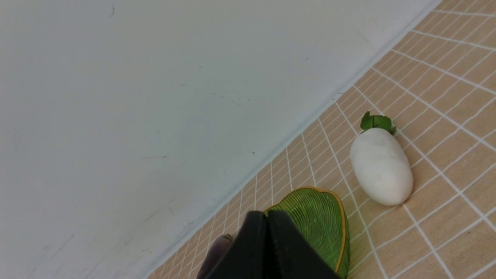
Prompt: Before the grasp: does the radish fit within a 8 centimetres grip aperture?
Response: Yes

